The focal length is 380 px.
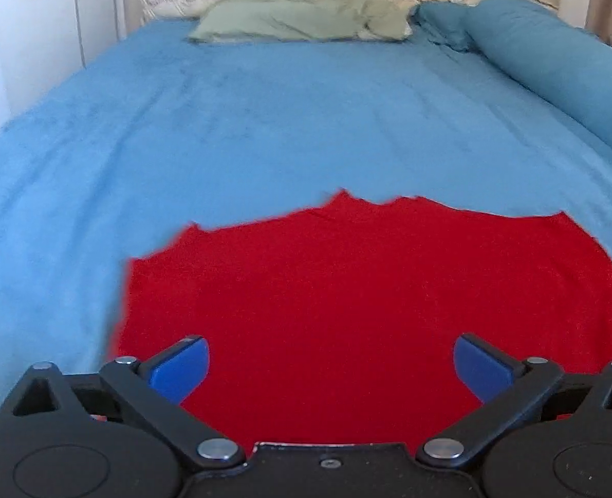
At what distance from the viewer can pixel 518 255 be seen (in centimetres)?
31.5

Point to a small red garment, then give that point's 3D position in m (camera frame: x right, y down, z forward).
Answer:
(362, 305), at (0.041, 0.042, 0.276)

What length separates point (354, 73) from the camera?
72.3 centimetres

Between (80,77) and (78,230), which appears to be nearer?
(78,230)

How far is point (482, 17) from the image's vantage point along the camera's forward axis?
0.89 meters

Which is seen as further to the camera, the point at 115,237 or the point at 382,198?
the point at 382,198

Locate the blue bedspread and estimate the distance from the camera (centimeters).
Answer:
(232, 125), 51.1 centimeters

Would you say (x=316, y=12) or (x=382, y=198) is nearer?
(x=382, y=198)

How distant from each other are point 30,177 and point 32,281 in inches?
8.16

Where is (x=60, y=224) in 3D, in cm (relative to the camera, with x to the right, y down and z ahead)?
(-25.9, -2.5, 33.8)

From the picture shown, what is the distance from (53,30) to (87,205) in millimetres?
914

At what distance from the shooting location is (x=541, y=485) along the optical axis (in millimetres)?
43

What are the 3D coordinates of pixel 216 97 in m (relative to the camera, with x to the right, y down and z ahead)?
(-0.155, -0.255, 0.593)

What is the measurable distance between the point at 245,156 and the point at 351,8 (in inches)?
32.68

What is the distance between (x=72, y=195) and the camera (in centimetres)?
37.3

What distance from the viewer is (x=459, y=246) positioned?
12.82 inches

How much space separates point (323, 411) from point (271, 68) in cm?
70.5

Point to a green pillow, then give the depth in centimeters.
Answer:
(304, 17), 94.7 centimeters

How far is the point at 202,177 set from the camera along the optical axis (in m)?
0.41

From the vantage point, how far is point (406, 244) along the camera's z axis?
32.7 centimetres

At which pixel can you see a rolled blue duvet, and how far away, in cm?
(592, 84), 53.2 cm
